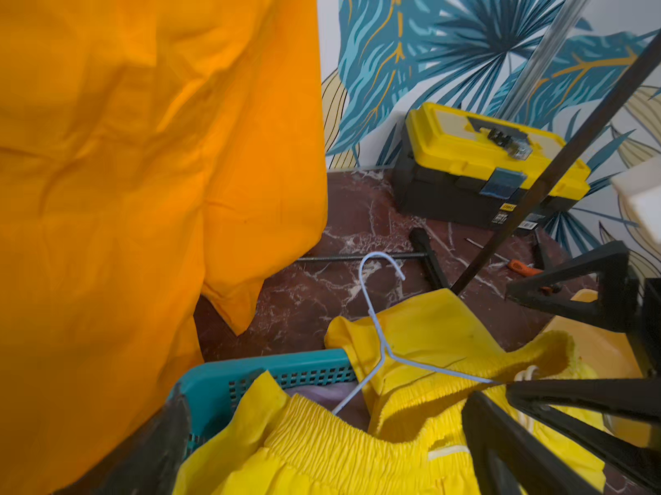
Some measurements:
> How far do you reckon point 496,368 is from point 251,438?
A. 50.9 cm B. 12.4 cm C. 25.2 cm D. 6.1 cm
C. 25.2 cm
> How far does the camera sit from point 422,116?
A. 56.0 cm B. 114.7 cm
A. 56.0 cm
> Has point 506,312 got more than 120 cm of space between it and the camera?
A. Yes B. No
B. No
> Is the gap between the camera and point 645,411 smaller than 6 cm?
A. Yes B. No
B. No
> Tell me the distance from the camera to point 289,79.
A. 51.8 cm B. 29.5 cm
B. 29.5 cm
